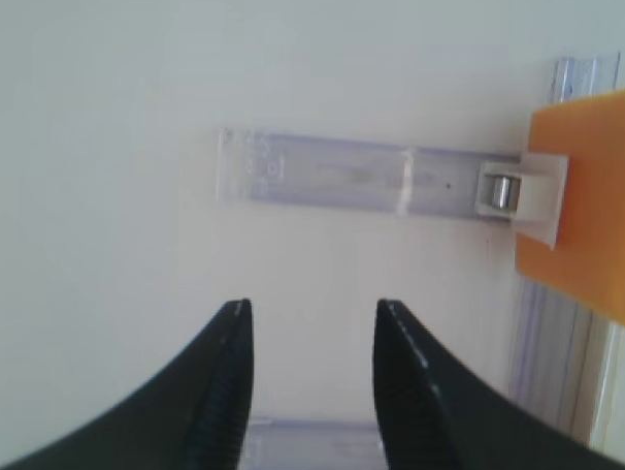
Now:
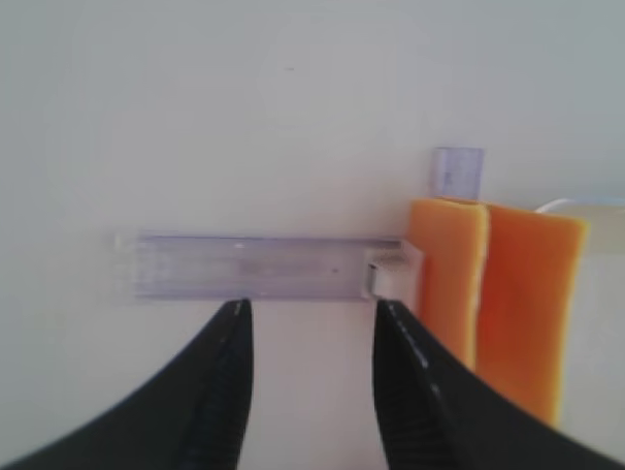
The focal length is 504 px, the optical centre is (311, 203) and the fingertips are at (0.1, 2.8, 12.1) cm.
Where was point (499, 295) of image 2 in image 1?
out of view
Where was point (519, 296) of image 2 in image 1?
out of view
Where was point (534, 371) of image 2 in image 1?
out of view
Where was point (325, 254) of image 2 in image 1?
[438, 167]
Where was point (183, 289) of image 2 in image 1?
[294, 194]
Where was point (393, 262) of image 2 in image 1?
[522, 172]
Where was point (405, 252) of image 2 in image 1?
[532, 164]
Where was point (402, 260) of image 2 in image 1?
[529, 172]
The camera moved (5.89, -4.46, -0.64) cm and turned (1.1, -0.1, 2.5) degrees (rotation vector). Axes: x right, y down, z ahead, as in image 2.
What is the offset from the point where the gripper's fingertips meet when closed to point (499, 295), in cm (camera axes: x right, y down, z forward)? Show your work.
Same point in image 1: out of view, so can't triangulate
Estimated depth ≈ 21.1 cm
Right of the camera = (x − centre x) × depth / focal length = (499 − 311) × 21.1 / 504 = 7.9 cm
Down from the camera = (y − centre y) × depth / focal length = (295 − 203) × 21.1 / 504 = 3.9 cm
From the fingertips = (right, down, depth) − fingertips = (7.9, 3.9, 21.1) − (0.1, 2.8, 12.1) = (7.8, 1.1, 9.0) cm
Between the fingers? no
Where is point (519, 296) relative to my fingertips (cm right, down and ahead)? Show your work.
Same point in image 1: out of view, so can't triangulate
Estimated depth ≈ 19.9 cm
Right of the camera = (x − centre x) × depth / focal length = (519 − 311) × 19.9 / 504 = 8.2 cm
Down from the camera = (y − centre y) × depth / focal length = (296 − 203) × 19.9 / 504 = 3.7 cm
From the fingertips = (right, down, depth) − fingertips = (8.2, 3.7, 19.9) − (0.1, 2.8, 12.1) = (8.1, 0.9, 7.8) cm
Between the fingers? no
